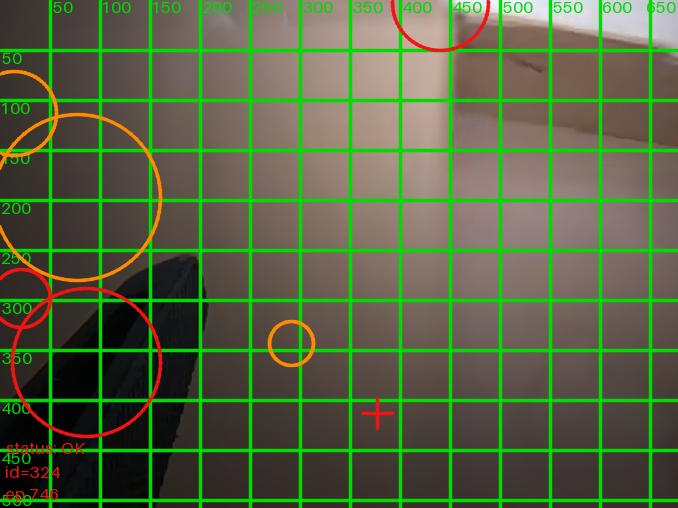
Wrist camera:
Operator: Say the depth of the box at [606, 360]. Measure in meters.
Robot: 0.592 m
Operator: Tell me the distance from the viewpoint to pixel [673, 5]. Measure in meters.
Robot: 0.664 m
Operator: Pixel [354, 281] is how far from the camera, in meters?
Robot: 0.483 m
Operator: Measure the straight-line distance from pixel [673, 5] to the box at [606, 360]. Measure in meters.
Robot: 0.298 m
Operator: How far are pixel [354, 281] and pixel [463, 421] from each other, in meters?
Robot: 0.158 m
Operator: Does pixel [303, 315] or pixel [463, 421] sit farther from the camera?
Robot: Pixel [463, 421]
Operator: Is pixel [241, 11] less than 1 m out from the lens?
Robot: Yes
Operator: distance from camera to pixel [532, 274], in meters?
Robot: 0.599 m
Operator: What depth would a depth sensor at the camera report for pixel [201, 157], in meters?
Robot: 0.539 m
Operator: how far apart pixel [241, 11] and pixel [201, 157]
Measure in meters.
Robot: 0.096 m
